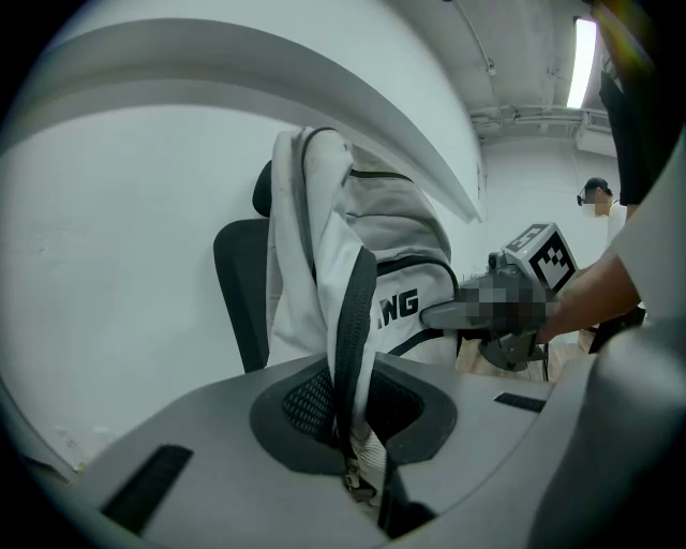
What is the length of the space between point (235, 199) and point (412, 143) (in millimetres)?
799

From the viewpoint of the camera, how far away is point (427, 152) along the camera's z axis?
0.682 meters

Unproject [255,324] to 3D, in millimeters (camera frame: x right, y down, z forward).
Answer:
(-207, 119, 341)

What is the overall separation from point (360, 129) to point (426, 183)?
624 mm

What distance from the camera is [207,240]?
0.305m

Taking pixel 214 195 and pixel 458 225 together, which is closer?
pixel 214 195

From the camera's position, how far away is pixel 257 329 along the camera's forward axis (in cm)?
34.3

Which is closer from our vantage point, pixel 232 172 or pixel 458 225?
pixel 232 172

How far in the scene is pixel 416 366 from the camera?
77 mm

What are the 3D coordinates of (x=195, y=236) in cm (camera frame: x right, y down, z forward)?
(-33.7, -8.5, 28.5)

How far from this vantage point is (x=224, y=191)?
0.307 meters

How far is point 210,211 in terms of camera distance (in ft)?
0.976

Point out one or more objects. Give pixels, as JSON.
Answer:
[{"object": "black-edged shoulder strap", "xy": [351, 321]}]

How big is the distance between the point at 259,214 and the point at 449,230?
155.7 cm

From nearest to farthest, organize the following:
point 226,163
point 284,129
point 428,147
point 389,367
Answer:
point 389,367, point 226,163, point 284,129, point 428,147

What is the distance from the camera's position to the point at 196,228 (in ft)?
0.932

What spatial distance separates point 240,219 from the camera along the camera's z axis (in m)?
0.343

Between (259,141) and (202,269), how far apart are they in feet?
1.174
